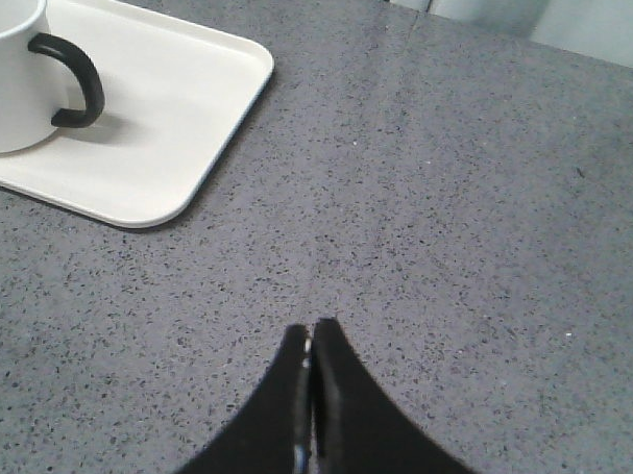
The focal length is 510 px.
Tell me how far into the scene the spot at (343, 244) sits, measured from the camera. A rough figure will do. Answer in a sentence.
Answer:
It's roughly 0.34 meters from the lens.
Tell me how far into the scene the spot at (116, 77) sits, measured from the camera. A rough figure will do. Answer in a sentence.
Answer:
It's roughly 0.41 meters from the lens.
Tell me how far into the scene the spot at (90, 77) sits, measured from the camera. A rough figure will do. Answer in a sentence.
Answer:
It's roughly 0.32 meters from the lens.
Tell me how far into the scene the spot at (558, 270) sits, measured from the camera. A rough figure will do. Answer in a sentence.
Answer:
It's roughly 0.35 meters from the lens.
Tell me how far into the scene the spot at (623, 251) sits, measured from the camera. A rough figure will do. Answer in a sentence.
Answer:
It's roughly 0.37 meters from the lens.
